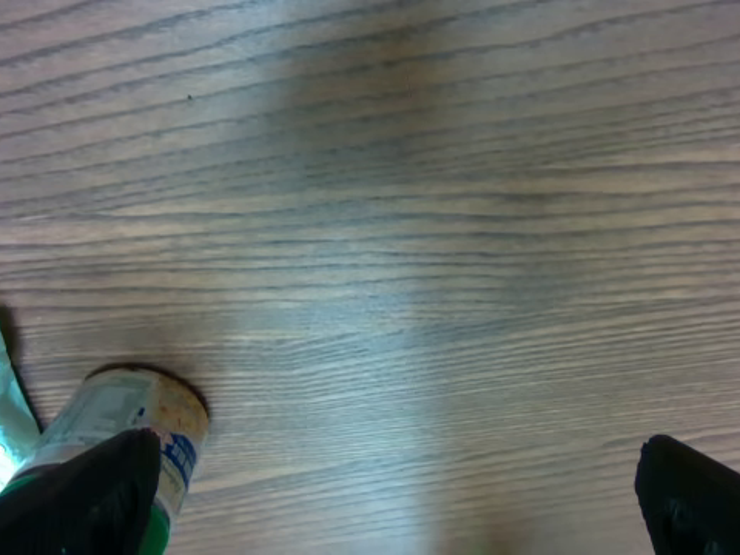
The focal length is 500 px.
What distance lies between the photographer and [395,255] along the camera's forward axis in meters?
0.215

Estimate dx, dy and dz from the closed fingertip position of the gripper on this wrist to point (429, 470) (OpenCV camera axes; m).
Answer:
(0.029, 0.077, 0.191)

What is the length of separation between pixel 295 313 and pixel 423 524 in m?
0.175

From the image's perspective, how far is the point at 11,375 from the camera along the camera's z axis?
24.3cm

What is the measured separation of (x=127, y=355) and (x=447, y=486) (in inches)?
7.46

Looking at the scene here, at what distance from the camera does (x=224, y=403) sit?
26.1 cm

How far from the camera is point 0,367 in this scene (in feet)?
0.759

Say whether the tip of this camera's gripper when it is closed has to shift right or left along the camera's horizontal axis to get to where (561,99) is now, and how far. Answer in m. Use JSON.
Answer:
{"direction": "right", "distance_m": 0.065}

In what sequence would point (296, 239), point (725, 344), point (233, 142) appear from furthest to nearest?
1. point (725, 344)
2. point (296, 239)
3. point (233, 142)

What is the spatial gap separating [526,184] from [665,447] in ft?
0.434

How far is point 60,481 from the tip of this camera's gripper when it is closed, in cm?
5.4

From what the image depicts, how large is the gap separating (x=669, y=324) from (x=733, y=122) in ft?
0.313

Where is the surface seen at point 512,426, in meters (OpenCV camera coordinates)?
(0.078, 0.081, 0.267)

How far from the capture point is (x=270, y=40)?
0.173 metres

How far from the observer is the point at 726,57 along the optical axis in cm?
17.0

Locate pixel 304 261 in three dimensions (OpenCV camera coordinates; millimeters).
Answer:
(-28, -7, 218)

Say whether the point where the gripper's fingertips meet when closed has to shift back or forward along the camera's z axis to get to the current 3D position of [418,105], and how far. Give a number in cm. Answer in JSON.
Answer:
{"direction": "forward", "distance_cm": 8.8}

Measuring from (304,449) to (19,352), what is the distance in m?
0.147

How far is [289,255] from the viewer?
21.6cm

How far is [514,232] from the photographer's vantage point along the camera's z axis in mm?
208

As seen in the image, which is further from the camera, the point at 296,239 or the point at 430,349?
the point at 430,349

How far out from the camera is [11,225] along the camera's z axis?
0.212 meters

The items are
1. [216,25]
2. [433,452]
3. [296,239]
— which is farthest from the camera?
[433,452]

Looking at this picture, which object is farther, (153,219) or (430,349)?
(430,349)

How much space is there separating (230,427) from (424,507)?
0.128 metres

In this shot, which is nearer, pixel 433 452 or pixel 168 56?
pixel 168 56

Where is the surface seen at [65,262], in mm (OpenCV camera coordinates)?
(-129, -6, 220)
